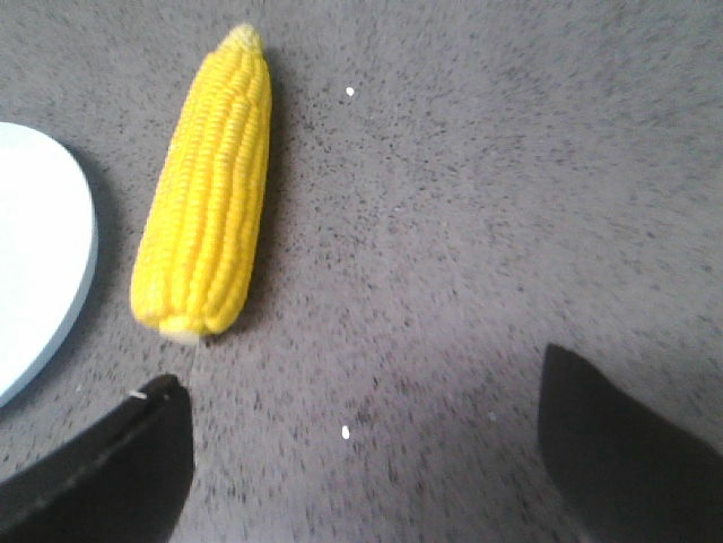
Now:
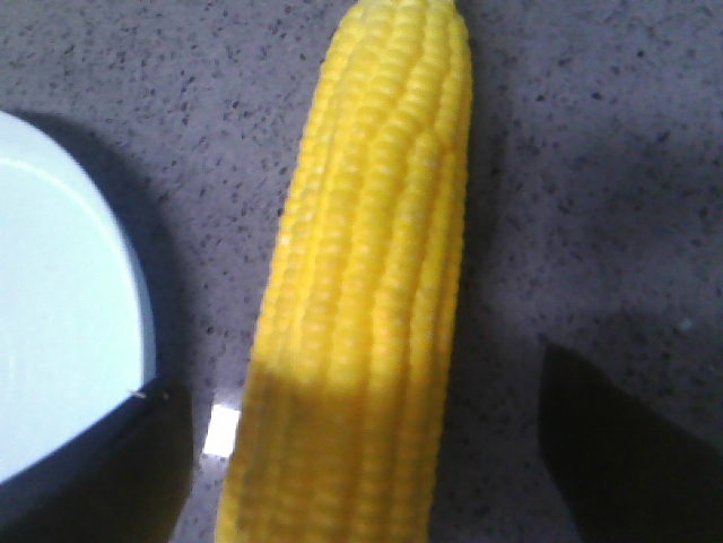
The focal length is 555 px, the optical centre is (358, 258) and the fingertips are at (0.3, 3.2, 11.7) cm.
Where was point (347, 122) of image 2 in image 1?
[203, 93]
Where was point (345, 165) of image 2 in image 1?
[201, 108]
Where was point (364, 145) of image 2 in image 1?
[210, 99]
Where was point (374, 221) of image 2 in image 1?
[215, 126]
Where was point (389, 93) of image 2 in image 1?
[223, 80]
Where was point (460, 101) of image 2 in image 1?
[261, 89]
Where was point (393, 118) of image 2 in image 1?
[225, 89]
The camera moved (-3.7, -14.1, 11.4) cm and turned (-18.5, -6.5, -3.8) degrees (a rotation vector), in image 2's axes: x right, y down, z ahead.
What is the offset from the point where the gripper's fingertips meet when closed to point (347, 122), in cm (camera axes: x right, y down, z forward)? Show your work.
Same point in image 1: (203, 93)
Lens distortion: small
With the camera's turn undone = (203, 93) rotated by (18.5, 6.5, 3.8) degrees = (268, -133)
Shift in y = -133 - 122 = -255 px
Pixels from centre = -133 - 258 = -391 px
Depth = (focal length * move down - pixels from centre * move ahead) / shift = (555 * (-14.1) - (-391) * 11.4) / (-255) = (-7825.5 - (-4457.4)) / (-255) = -3368.1 / (-255) = 13.2 cm
Right of the camera = (x - centre x) * depth / focal length = (347 - 358) * 13.2 / 555 = -0.3 cm
Down from the camera = (y - centre y) * depth / focal length = (122 - 258) * 13.2 / 555 = -3.2 cm
From the fingertips = (right, down, depth) - fingertips = (-0.3, -3.2, 13.2) - (0.3, 3.2, 11.7) = (-0.6, -6.4, 1.5) cm
Between the fingers? no
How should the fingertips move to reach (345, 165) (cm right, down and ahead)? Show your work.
Same point in image 1: (201, 108)
Lens distortion: small
With the camera's turn undone = (201, 108) rotated by (18.5, 6.5, 3.8) degrees = (266, -114)
Shift in y = -114 - 165 = -279 px
Pixels from centre = -114 - 258 = -372 px
Depth = (focal length * move down - pixels from centre * move ahead) / shift = (555 * (-14.1) - (-372) * 11.4) / (-279) = (-7825.5 - (-4240.8)) / (-279) = -3584.7 / (-279) = 12.8 cm
Right of the camera = (x - centre x) * depth / focal length = (345 - 358) * 12.8 / 555 = -0.3 cm
Down from the camera = (y - centre y) * depth / focal length = (165 - 258) * 12.8 / 555 = -2.1 cm
From the fingertips = (right, down, depth) - fingertips = (-0.3, -2.1, 12.8) - (0.3, 3.2, 11.7) = (-0.6, -5.3, 1.1) cm
Between the fingers? no
